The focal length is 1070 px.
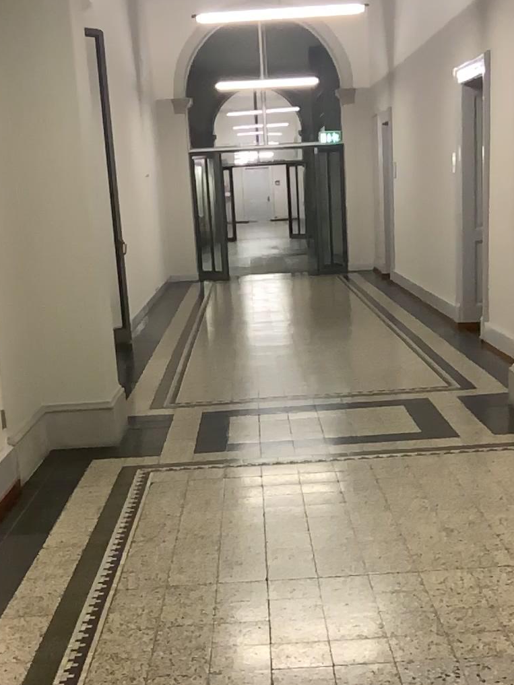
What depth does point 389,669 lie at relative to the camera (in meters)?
3.30

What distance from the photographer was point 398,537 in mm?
4473

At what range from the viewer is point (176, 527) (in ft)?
15.4

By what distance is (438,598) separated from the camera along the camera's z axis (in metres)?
3.83
